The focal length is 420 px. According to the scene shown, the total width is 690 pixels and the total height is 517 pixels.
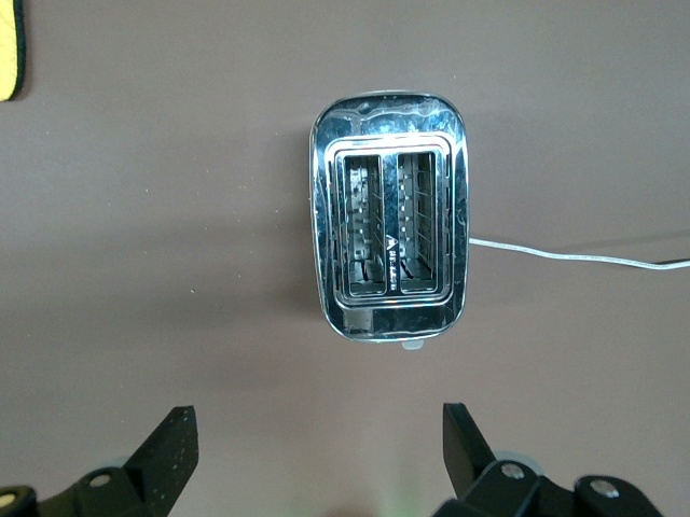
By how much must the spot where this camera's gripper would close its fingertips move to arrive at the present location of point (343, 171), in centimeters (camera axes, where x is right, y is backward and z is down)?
(0.7, -23.7, -14.5)

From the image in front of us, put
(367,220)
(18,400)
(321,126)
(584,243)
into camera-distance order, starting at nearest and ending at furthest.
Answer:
(321,126) < (367,220) < (584,243) < (18,400)

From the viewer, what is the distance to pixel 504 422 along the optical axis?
2.176 ft

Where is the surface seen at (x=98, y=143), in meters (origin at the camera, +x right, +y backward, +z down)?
(-0.338, -0.562, -0.158)

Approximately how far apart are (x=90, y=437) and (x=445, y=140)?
0.693m

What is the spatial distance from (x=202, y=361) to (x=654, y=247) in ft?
2.274

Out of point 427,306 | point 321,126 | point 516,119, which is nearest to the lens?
point 321,126

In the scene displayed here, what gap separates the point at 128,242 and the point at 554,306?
2.068 feet

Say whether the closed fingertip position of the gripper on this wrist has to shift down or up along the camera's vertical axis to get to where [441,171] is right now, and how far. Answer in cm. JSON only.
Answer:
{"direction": "up", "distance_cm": 14.5}

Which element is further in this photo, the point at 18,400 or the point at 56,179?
the point at 18,400

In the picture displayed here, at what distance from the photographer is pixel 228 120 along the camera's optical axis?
55.9 centimetres

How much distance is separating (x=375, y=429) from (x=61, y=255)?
1.759ft

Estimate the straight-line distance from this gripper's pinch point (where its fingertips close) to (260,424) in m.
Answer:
0.548

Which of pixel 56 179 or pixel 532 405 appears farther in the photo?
pixel 532 405

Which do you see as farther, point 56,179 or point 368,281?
point 56,179

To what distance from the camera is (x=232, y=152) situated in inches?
22.37

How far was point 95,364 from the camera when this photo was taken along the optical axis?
631 mm

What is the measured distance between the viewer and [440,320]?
43.1cm

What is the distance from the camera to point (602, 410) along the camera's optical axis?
661 mm

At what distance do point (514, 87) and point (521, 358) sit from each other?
394 millimetres

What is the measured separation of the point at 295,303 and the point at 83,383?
35.6 cm

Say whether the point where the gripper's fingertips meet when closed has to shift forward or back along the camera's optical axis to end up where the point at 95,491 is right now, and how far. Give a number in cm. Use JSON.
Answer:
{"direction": "back", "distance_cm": 6.3}

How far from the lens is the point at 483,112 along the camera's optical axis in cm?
56.1

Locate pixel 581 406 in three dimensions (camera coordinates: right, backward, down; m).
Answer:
(0.373, -0.659, 0.234)

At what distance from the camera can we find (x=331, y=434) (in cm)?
66.3

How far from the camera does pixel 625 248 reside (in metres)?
0.604

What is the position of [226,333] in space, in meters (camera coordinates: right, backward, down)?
(-0.180, -0.624, 0.110)
